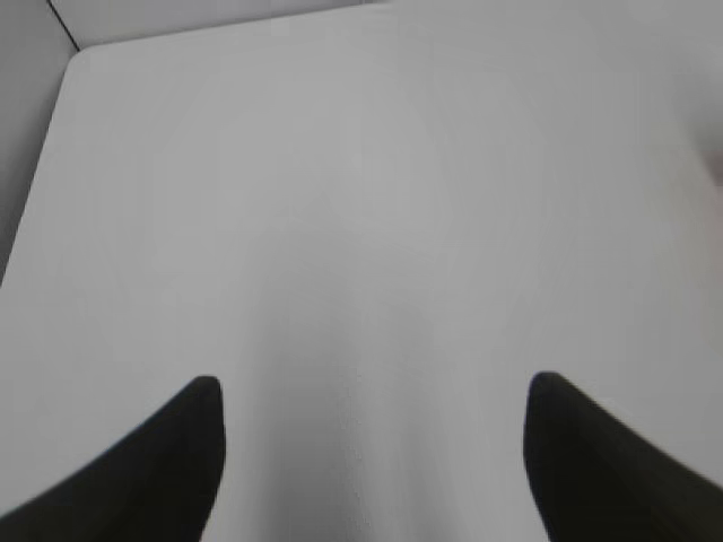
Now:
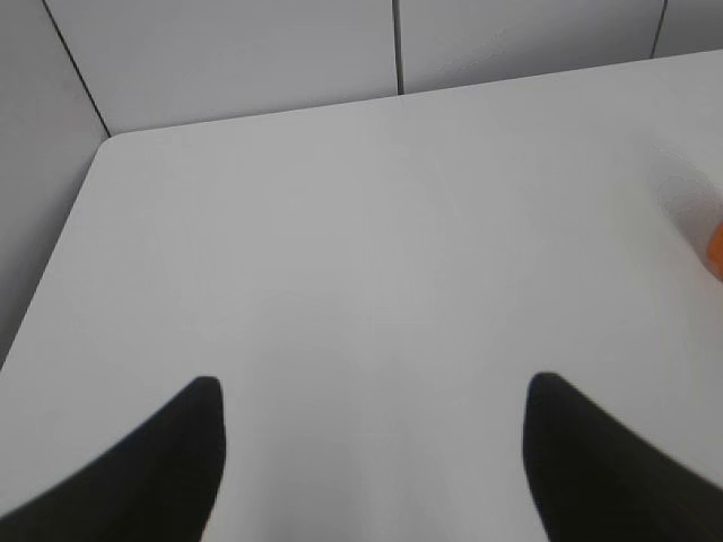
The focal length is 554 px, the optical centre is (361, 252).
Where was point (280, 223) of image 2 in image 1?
[273, 163]
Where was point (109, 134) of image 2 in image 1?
[77, 48]
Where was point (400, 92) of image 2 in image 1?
out of view
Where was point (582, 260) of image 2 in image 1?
[601, 210]
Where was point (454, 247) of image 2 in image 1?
[463, 195]
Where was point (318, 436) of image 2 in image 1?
[320, 409]
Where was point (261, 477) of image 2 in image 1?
[264, 452]
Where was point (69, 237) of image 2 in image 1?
[45, 179]
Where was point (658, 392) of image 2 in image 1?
[673, 363]
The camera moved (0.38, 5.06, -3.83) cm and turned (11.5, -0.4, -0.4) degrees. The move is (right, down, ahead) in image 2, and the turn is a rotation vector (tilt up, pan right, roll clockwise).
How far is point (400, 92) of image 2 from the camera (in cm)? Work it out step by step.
Match in image 1: out of view, so can't triangulate
Estimated depth ≈ 74.0 cm
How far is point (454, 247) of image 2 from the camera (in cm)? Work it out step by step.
Match in image 1: (463, 195)
Lens distortion: small
With the camera's turn undone = (463, 195) rotated by (-11.5, 0.4, 0.4) degrees = (467, 307)
Parallax in y = 307 - 247 = 60 px
Pixels from centre = 307 - 252 = 55 px
Depth = (focal length × move down - pixels from centre × move ahead) / parallax = (554 × 5.06 - 55 × (-3.83)) / 60 = (2803.24 - (-210.65)) / 60 = 3013.89 / 60 = 50.2 cm
